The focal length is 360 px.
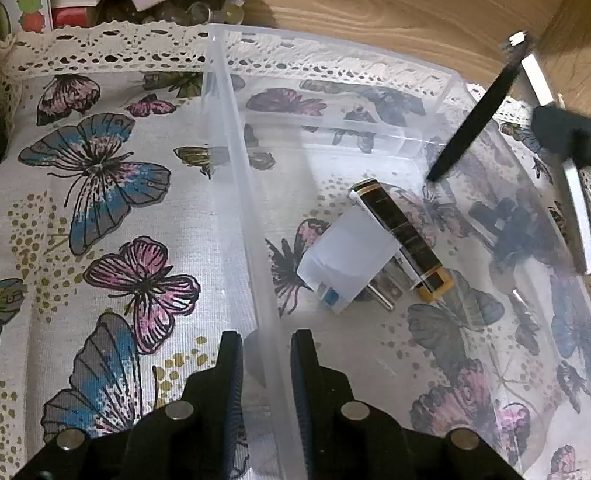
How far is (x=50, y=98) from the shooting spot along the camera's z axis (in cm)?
18.5

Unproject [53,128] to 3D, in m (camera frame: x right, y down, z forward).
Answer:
(-0.157, -0.075, 0.188)

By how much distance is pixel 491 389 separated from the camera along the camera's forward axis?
0.17 meters

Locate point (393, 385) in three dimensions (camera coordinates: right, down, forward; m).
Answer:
(0.049, 0.069, 0.159)

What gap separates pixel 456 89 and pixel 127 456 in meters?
0.25

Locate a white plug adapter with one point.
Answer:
(350, 254)

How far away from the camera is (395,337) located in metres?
0.17

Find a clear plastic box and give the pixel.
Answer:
[521, 293]

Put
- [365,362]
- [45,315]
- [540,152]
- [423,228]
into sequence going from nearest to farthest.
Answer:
[45,315], [365,362], [423,228], [540,152]

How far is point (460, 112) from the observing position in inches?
8.21

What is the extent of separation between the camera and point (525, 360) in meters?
0.19

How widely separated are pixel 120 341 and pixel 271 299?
0.08 meters

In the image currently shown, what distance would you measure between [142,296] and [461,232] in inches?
8.03

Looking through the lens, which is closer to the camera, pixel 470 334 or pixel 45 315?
pixel 45 315

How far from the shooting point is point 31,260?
0.463 feet

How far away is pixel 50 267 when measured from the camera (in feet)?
0.47

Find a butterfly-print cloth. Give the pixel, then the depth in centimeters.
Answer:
(81, 237), 15.4 centimeters

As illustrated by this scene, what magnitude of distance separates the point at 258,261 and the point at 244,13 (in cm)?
29.6

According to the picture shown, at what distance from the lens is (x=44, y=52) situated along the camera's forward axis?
0.17 metres
